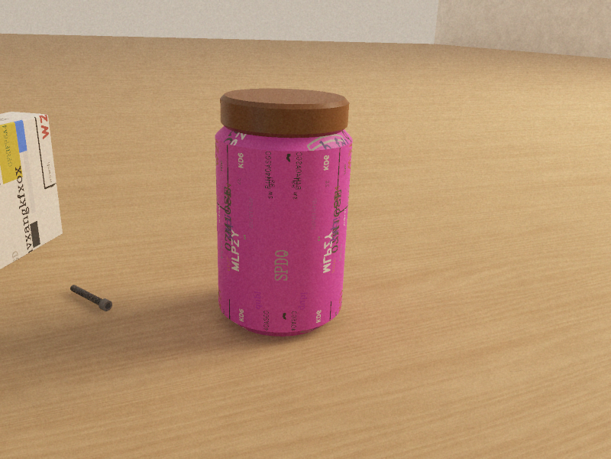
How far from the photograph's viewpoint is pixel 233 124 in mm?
256

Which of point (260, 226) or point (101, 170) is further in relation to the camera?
point (101, 170)

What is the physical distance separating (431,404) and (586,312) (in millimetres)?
140

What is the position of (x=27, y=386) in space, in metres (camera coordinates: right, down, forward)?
(-0.121, 0.068, 0.242)

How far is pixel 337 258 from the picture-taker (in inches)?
11.14

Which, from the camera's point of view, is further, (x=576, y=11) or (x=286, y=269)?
(x=576, y=11)

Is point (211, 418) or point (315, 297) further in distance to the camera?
point (315, 297)

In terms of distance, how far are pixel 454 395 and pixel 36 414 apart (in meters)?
0.177

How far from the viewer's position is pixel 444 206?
1.658ft

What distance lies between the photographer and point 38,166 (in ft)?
1.229

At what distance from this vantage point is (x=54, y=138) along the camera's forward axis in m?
0.722

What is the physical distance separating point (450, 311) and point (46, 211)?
27.9 centimetres

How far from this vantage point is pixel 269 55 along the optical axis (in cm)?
259.6

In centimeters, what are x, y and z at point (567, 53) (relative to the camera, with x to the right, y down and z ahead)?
(185.2, -124.3, 392.7)

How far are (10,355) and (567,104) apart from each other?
4.182ft

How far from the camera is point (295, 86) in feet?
4.612

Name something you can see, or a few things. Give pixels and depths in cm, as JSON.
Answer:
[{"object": "bolt", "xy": [93, 298], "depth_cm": 31.0}]

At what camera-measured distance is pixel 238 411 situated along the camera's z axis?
0.760 feet
